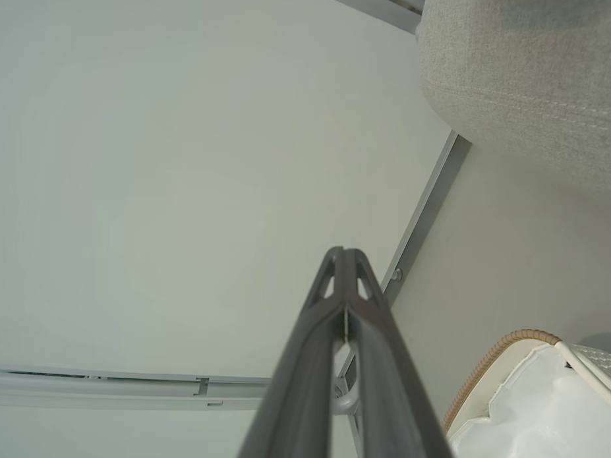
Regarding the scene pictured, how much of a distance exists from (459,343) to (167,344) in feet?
2.487

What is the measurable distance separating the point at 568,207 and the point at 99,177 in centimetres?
85.4

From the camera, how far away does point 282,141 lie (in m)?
0.683

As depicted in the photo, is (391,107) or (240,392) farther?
(240,392)

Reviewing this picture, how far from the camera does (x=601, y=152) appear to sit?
0.166 metres

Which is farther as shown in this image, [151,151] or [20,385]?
[20,385]

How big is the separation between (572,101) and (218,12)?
574 mm

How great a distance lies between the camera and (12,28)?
55.2cm

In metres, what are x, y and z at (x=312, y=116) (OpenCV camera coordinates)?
(0.015, -0.223, 0.666)

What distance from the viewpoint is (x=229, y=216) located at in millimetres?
745

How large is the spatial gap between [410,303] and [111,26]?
0.871 metres

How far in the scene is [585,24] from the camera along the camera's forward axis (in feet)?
0.508

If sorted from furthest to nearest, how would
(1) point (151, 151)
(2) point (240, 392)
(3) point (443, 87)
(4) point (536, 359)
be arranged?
(2) point (240, 392), (1) point (151, 151), (4) point (536, 359), (3) point (443, 87)

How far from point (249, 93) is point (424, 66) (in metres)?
0.376

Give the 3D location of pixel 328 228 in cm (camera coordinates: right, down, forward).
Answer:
(5.7, -0.3, 78.9)

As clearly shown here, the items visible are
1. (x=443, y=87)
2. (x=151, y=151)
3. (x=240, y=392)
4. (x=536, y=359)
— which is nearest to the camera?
(x=443, y=87)

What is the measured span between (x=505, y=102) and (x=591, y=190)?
3.38 inches

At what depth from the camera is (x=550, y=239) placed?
51.2 centimetres

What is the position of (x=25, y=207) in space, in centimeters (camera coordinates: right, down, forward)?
(-55.6, -4.2, 68.5)

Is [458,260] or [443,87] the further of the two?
[458,260]

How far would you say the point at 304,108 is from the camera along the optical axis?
2.157ft

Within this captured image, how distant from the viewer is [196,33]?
0.585m

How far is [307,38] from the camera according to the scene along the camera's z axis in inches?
23.78
